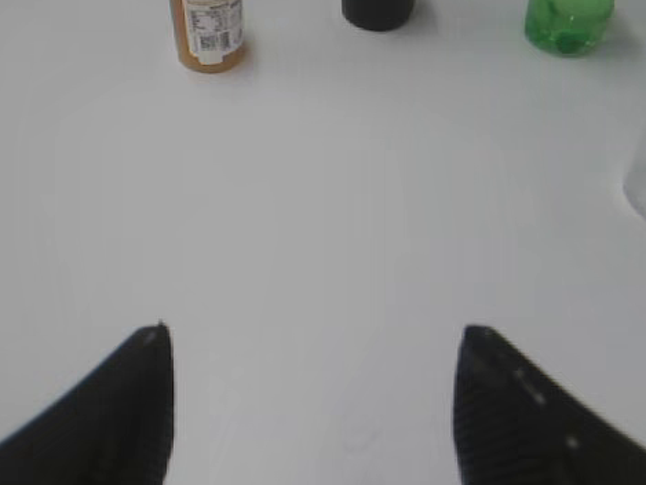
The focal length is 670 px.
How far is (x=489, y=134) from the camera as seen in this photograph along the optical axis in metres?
0.476

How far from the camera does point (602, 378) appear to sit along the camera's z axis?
1.223ft

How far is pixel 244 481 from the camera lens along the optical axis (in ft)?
1.087

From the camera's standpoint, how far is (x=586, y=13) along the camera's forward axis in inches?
19.45

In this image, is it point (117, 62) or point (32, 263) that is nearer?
point (32, 263)

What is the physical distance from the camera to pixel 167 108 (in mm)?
476

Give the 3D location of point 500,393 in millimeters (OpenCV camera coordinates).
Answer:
(25, 21, 98)

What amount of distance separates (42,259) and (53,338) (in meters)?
0.054

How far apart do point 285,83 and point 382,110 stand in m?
0.076

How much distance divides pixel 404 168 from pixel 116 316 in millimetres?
207

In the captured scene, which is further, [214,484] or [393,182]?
[393,182]

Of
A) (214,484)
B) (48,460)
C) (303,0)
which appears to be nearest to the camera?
(48,460)

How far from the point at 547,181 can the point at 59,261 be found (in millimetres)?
313

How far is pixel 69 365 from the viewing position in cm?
36.0

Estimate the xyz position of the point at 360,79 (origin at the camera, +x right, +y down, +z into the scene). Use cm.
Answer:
(2.8, -12.3, 50.4)

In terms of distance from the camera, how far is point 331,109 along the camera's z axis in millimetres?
483

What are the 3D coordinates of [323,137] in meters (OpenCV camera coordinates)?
(0.000, -0.074, 0.467)

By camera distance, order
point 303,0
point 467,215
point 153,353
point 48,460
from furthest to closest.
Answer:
point 303,0
point 467,215
point 153,353
point 48,460

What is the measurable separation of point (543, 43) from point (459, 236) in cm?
20.3

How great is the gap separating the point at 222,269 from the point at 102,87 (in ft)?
0.609

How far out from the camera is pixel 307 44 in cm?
52.5

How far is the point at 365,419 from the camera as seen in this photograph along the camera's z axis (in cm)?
35.2

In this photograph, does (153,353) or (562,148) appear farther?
(562,148)
